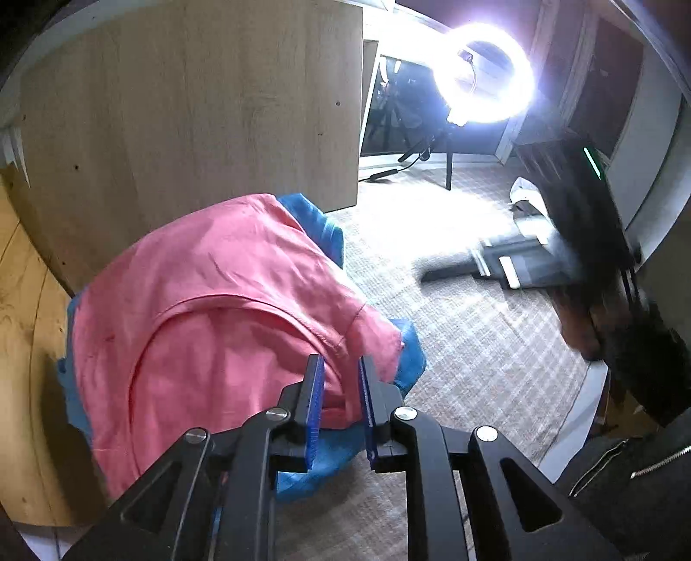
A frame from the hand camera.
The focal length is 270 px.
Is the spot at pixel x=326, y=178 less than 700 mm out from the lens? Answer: yes
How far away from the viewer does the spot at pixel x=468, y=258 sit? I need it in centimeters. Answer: About 40.1 cm from the camera.
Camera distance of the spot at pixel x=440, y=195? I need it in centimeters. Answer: Roughly 52.2 cm from the viewpoint.
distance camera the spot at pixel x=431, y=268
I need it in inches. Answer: The depth is 14.6 in.
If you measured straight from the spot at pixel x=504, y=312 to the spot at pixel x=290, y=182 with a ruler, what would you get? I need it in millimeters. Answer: About 385 mm apart.
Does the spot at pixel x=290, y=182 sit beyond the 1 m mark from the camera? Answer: no
